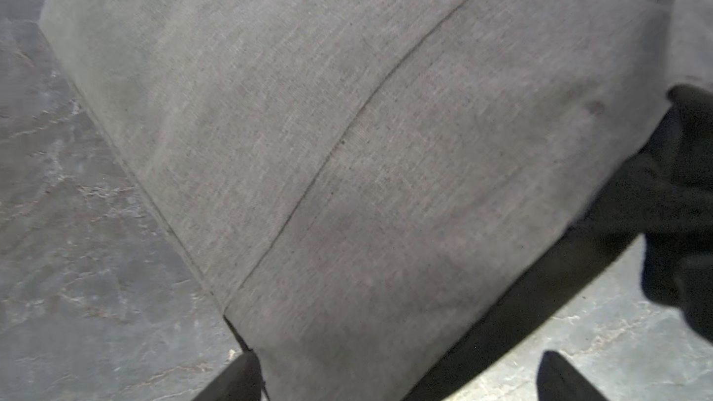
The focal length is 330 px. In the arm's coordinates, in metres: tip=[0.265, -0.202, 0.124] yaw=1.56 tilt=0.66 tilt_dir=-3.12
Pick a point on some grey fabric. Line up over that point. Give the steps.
Grey fabric: pixel (372, 82)
Where the gripper would land: (392, 309)
Error right in the picture ≈ -0.006 m
Error up in the picture ≈ 0.084 m
Picture right, in the arm's axes = (cos(yaw), sin(yaw)) = (cos(1.56), sin(1.56)) = (0.011, 1.000)
Picture up, in the arm's axes = (-sin(yaw), cos(yaw)) = (-1.000, 0.011)
Move = error right * picture right + error up * picture up = -0.006 * (0.011, 1.000) + 0.084 * (-1.000, 0.011) = (-0.084, -0.005) m
Target = tip + move = (0.265, -0.202) + (-0.084, -0.005) = (0.181, -0.207) m
Distance to move = sqrt((-0.084)^2 + (-0.005)^2) = 0.084 m
Lined up to begin with (within 0.02 m)? 0.084 >= 0.02, so no
